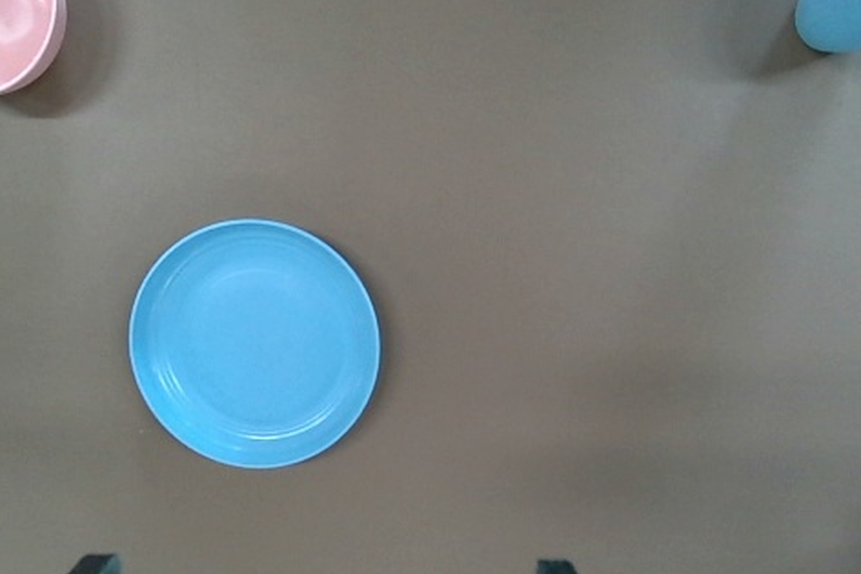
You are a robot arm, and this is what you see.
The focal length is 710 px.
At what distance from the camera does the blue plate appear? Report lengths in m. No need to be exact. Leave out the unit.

0.57

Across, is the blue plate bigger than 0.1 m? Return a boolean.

True

